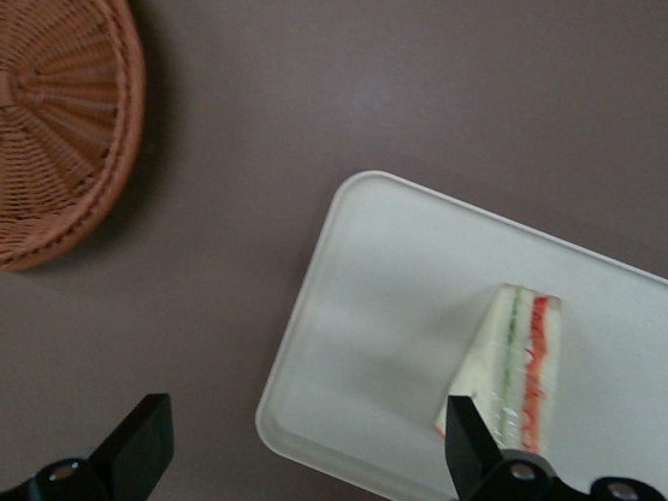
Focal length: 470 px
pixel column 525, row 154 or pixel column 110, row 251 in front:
Pixel column 525, row 154
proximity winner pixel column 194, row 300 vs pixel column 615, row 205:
Pixel column 615, row 205
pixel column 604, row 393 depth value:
377 mm
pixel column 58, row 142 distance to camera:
396 mm
